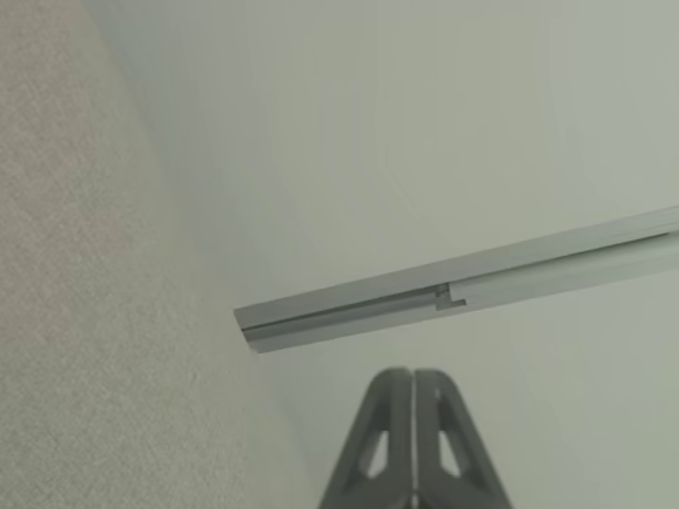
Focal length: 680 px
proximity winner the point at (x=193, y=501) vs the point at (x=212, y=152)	point at (x=193, y=501)
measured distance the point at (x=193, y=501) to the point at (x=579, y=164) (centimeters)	45.4
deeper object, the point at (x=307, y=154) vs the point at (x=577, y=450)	point at (x=577, y=450)
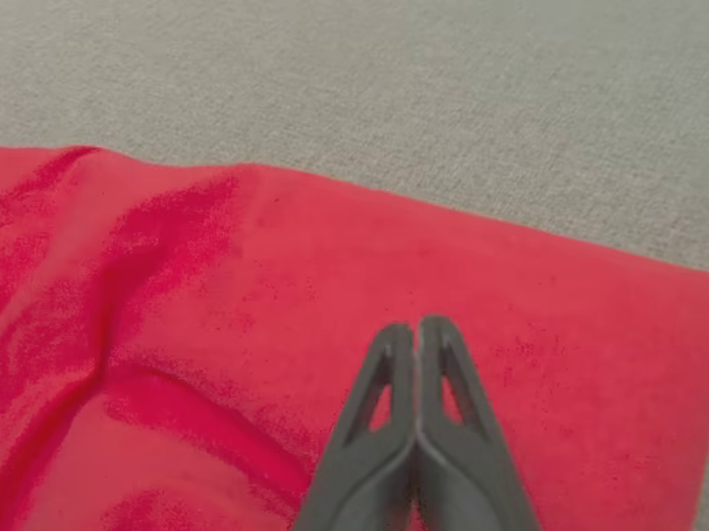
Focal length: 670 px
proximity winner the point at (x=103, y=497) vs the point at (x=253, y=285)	point at (x=103, y=497)
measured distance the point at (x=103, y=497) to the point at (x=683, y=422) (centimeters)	10.4
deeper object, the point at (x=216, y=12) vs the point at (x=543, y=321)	point at (x=216, y=12)
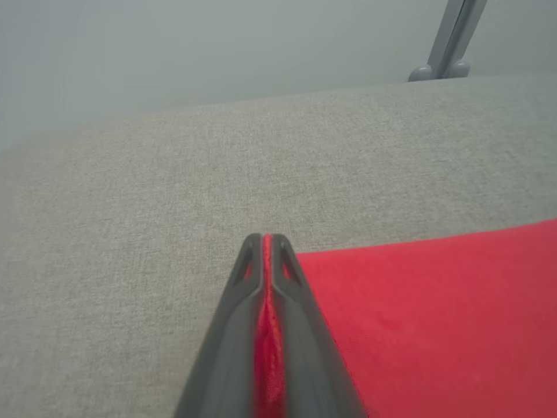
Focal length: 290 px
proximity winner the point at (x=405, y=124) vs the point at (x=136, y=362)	point at (x=136, y=362)
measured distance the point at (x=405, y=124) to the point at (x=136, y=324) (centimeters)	20.8
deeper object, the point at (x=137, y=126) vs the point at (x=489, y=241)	point at (x=137, y=126)
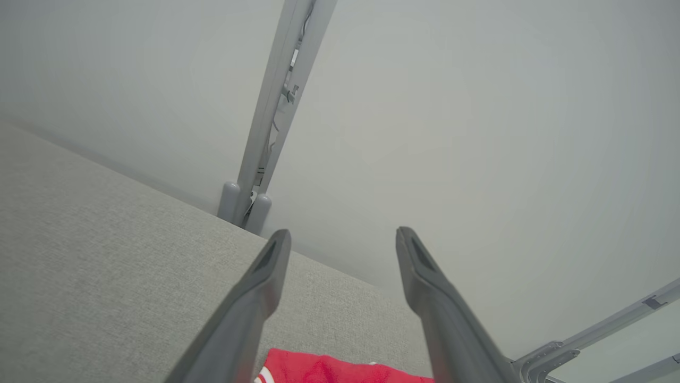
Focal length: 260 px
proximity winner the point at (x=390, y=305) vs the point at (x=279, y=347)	point at (x=279, y=347)
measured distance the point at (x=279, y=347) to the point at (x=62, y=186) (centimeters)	26.7
